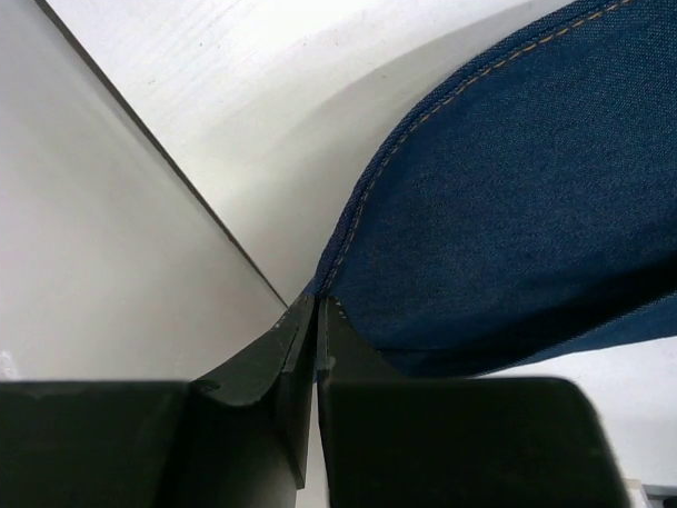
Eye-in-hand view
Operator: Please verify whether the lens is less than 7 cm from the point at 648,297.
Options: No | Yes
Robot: No
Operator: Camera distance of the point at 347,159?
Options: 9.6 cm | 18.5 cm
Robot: 18.5 cm
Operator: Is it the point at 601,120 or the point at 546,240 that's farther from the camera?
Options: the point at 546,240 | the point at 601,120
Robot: the point at 546,240
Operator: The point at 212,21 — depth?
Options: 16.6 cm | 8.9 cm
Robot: 16.6 cm
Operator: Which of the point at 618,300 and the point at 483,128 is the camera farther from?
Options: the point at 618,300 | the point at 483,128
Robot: the point at 618,300
